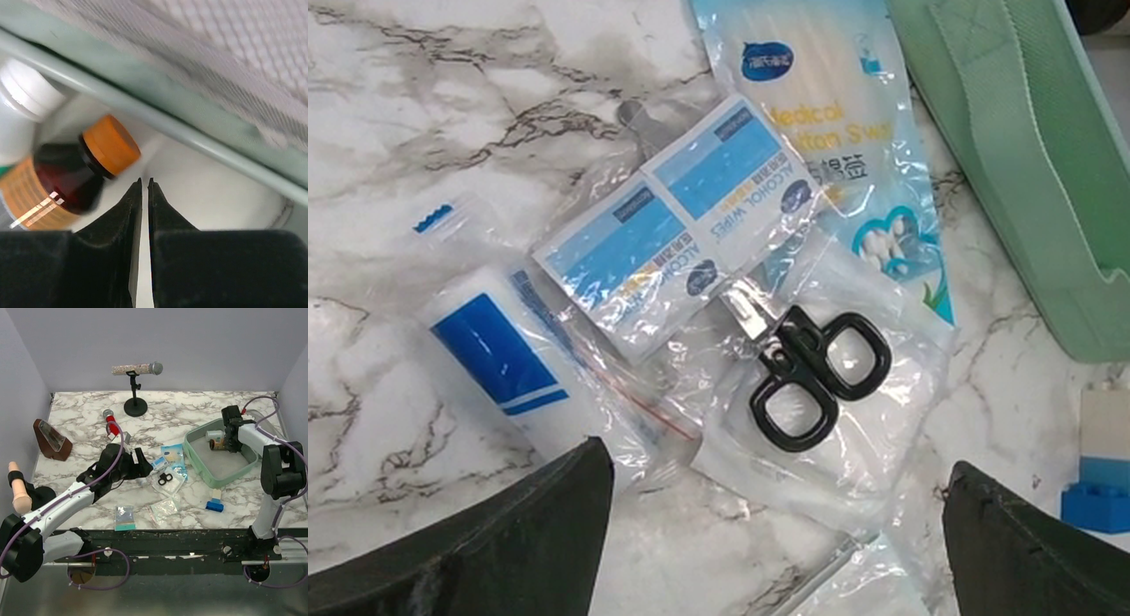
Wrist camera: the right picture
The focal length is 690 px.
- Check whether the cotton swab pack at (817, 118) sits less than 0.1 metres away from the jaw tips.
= Nope
